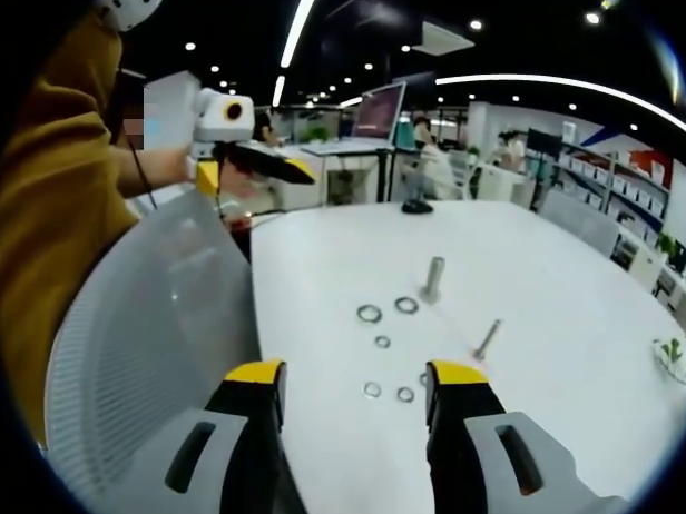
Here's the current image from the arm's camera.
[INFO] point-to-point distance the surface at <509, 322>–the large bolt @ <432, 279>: 144 millimeters
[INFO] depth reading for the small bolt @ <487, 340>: 221 millimeters
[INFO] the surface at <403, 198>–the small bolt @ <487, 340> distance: 2188 millimeters
